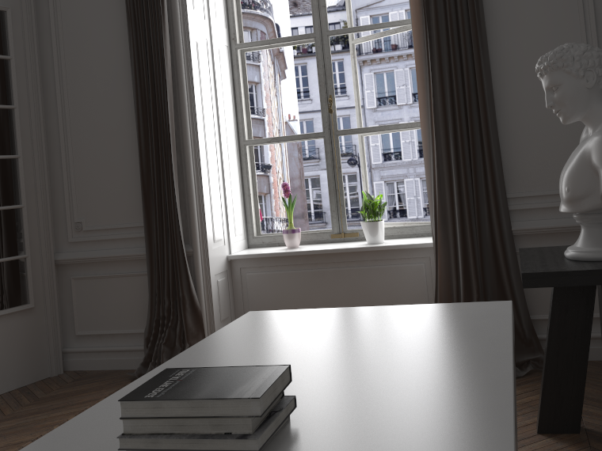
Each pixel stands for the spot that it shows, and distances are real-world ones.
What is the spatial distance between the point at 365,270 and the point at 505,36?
1.78 meters

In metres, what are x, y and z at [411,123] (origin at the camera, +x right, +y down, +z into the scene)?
(0.78, -0.72, 4.88)

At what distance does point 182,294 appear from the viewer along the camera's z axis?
15.1 ft

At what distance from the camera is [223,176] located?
197 inches

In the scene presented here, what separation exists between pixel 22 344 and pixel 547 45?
3814mm

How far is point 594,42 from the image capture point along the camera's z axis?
3.88m

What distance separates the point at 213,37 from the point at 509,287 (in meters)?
2.66

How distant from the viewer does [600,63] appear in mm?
2827

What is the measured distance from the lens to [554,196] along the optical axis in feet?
13.2

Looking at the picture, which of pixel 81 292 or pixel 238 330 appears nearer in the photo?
pixel 238 330

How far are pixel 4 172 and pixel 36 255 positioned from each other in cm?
60

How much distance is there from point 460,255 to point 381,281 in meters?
0.78

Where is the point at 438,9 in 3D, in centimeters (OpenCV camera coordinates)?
(80, -126, 397)

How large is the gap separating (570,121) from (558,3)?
1379 millimetres

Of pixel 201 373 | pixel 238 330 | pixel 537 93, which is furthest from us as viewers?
pixel 537 93

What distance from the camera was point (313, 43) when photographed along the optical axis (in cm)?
791

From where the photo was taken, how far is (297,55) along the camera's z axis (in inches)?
312

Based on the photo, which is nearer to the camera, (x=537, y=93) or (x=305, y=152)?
(x=537, y=93)

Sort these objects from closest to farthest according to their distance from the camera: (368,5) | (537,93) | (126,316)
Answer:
(537,93) → (126,316) → (368,5)

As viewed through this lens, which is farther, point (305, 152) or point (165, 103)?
point (305, 152)

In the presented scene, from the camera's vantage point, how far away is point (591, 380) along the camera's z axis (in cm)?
371

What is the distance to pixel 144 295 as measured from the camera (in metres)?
4.86

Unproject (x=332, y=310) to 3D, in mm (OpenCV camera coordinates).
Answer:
(106, 282, 2387)
